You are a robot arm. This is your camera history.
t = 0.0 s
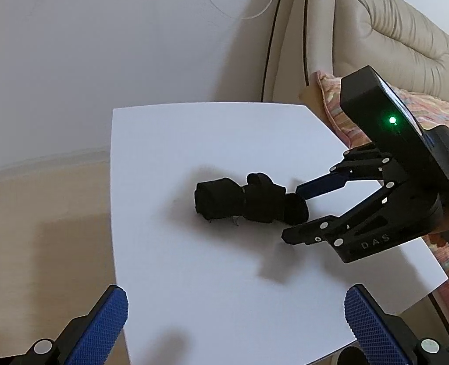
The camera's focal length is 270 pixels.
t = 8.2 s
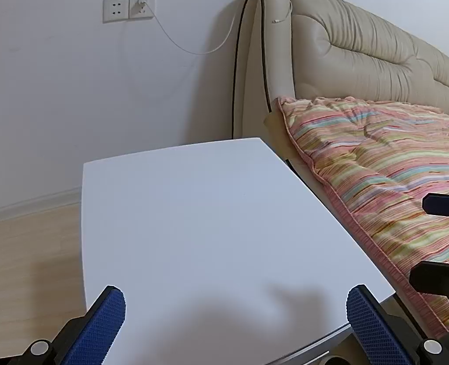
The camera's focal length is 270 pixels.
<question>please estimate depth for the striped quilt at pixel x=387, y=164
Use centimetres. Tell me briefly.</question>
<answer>Close to 59.2 cm.</answer>
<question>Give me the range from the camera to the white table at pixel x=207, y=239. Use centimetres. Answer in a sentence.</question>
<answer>The camera is 32.2 cm from the white table at pixel x=207, y=239.</answer>
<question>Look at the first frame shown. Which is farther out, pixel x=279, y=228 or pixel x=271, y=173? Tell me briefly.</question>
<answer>pixel x=271, y=173</answer>
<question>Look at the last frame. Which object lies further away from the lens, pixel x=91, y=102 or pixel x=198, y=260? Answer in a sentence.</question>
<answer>Pixel x=91, y=102 is deeper.</answer>
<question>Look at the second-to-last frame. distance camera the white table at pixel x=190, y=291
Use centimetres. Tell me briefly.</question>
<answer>19.2 cm, roughly.</answer>
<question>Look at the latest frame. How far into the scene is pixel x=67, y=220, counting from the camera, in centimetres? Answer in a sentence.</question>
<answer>I'd estimate 94.8 cm.</answer>
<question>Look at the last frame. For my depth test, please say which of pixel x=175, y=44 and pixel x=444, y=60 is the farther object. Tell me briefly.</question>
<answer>Pixel x=444, y=60, I'd say.</answer>
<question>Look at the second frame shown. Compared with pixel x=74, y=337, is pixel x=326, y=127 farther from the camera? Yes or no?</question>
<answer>yes</answer>
